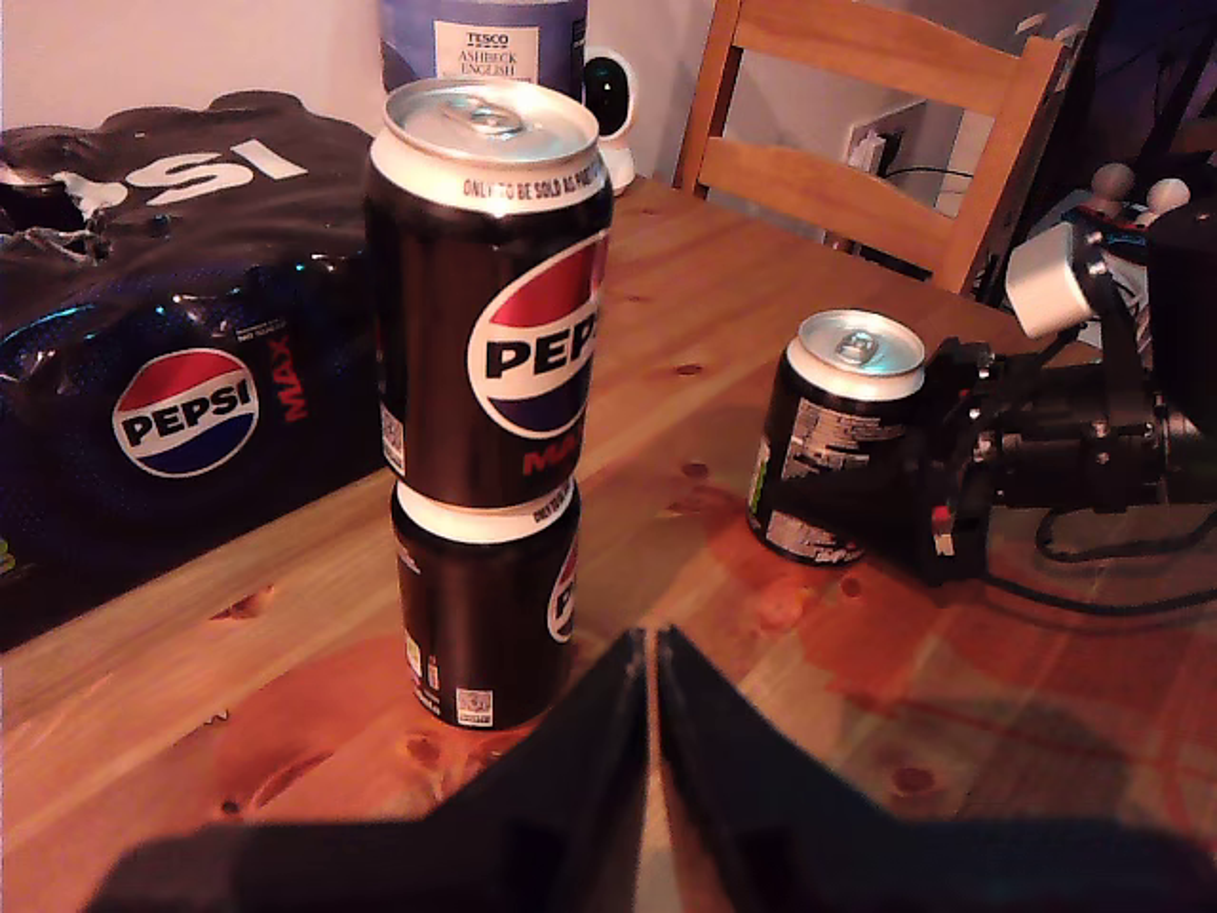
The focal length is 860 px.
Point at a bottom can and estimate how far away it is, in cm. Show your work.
Pixel: (483, 575)
Edges: (403, 606), (572, 604)
Apparent size = sqrt((572 - 403)**2 + (606 - 604)**2) = 169 px
Real size ~ 6.0 cm
Depth = focal length * real size / apparent size = 860 * 6.0 / 169 = 30.5 cm
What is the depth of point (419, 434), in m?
0.250
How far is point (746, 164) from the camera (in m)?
0.866
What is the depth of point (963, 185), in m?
1.483
